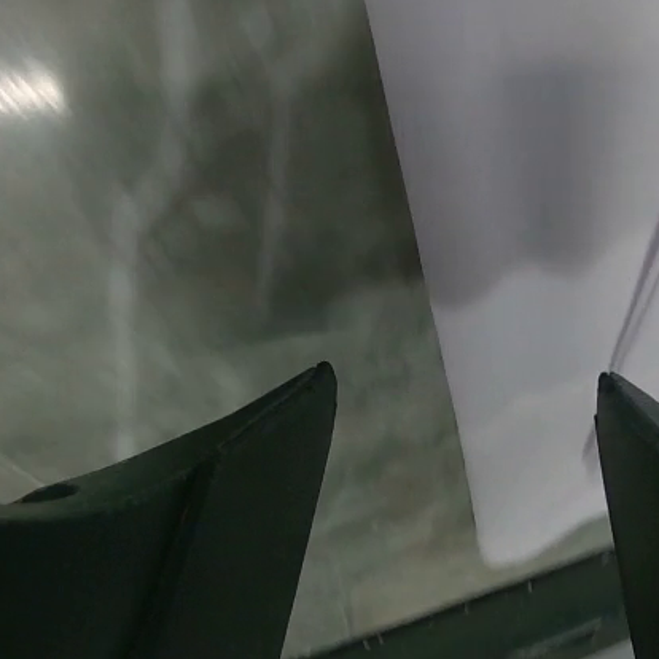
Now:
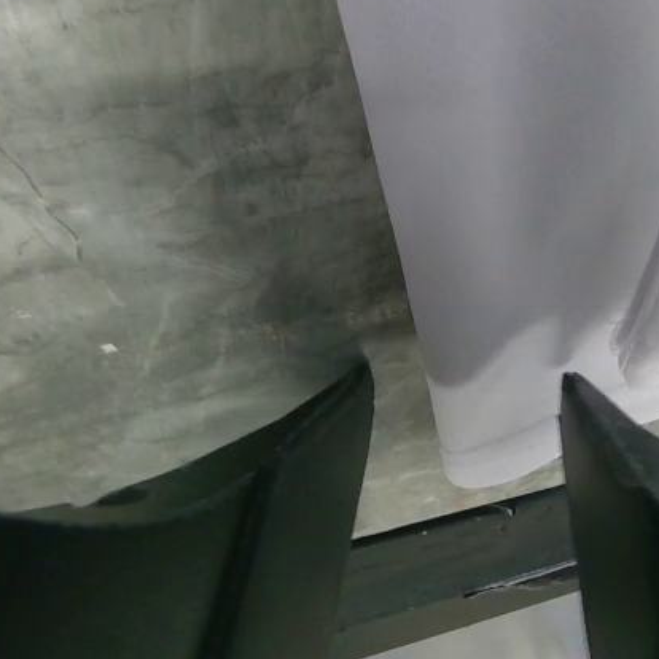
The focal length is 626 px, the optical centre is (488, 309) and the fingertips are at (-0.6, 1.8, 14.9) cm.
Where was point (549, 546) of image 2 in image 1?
[566, 612]
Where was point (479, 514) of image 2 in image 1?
[506, 592]
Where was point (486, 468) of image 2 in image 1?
[514, 537]
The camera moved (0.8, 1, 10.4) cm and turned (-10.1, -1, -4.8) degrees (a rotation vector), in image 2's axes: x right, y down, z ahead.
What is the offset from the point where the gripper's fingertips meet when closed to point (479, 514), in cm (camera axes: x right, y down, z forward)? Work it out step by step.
Match in image 1: (506, 592)
Lens distortion: small
Without the rotation = (506, 592) rotated by (10.1, 1, 4.8) degrees = (498, 469)
Shift in y = 469 - 514 = -45 px
Pixels from centre = 469 - 309 = 160 px
Depth = (focal length * move down - pixels from centre * move ahead) / shift = (626 * 1 - 160 * 10.4) / (-45) = (626 - 1664) / (-45) = -1038 / (-45) = 23.1 cm
Right of the camera = (x - centre x) * depth / focal length = (479 - 488) * 23.1 / 626 = -0.3 cm
Down from the camera = (y - centre y) * depth / focal length = (514 - 309) * 23.1 / 626 = 7.6 cm
Offset = (right, down, depth) - fingertips = (-0.3, 7.6, 23.1) - (-0.6, 1.8, 14.9) = (0.3, 5.8, 8.2) cm
Between the fingers? no
